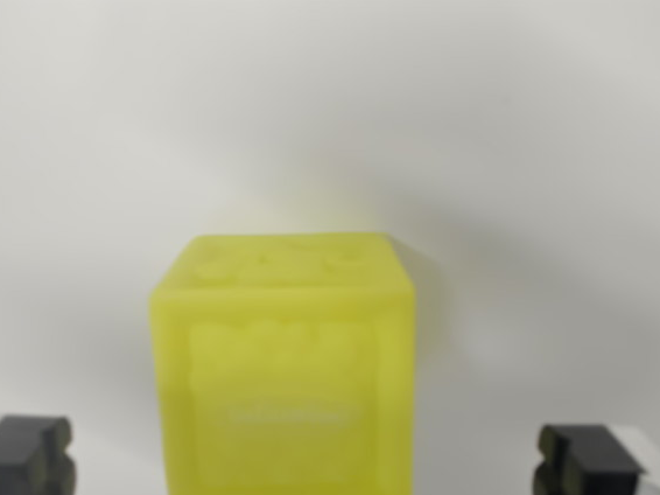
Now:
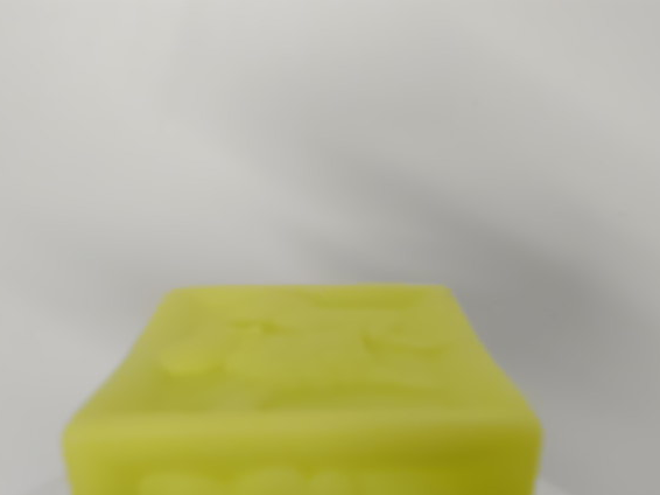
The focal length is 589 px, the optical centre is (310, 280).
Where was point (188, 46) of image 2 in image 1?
[118, 35]
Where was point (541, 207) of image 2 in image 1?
[595, 242]
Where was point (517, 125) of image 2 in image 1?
[564, 135]
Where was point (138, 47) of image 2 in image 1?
[50, 38]
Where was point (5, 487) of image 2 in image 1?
out of view
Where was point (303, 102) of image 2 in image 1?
[277, 108]
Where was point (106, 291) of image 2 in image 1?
[26, 358]
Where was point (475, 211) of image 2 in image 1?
[507, 249]
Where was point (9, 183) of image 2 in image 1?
out of view
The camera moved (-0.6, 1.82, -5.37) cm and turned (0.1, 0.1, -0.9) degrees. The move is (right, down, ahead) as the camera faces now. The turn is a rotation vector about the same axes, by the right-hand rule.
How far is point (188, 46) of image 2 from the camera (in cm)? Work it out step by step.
In image 1: (118, 35)
Lens distortion: small
Without the rotation = (118, 35) rotated by (-0.1, -0.1, 0.9) degrees = (121, 33)
Shift in x = 121 - 188 = -67 px
Pixels from centre = 121 - 310 = -189 px
Depth = (focal length * move right - pixels from centre * move ahead) / shift = (589 * (-0.6) - (-189) * (-5.37)) / (-67) = (-353.4 - 1014.93) / (-67) = -1368.33 / (-67) = 20.4 cm
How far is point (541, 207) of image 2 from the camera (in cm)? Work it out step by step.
In image 1: (595, 242)
Lens distortion: small
Without the rotation = (595, 242) rotated by (-0.1, -0.1, 0.9) degrees = (594, 248)
Shift in x = 594 - 541 = 53 px
Pixels from centre = 594 - 310 = 284 px
Depth = (focal length * move right - pixels from centre * move ahead) / shift = (589 * (-0.6) - 284 * (-5.37)) / 53 = (-353.4 - (-1525.08)) / 53 = 1171.68 / 53 = 22.1 cm
